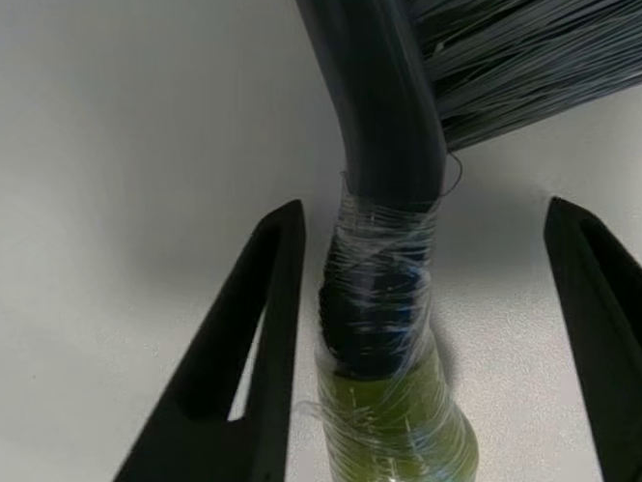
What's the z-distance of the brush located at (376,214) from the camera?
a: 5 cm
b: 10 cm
b: 10 cm
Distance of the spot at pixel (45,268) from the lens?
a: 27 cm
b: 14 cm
b: 14 cm
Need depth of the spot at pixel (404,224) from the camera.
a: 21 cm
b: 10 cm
b: 10 cm
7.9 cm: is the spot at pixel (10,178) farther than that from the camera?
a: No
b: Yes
b: Yes
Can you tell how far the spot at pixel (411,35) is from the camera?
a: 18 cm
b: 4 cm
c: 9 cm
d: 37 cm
c: 9 cm
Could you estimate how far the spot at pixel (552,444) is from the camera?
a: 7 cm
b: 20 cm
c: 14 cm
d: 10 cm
c: 14 cm
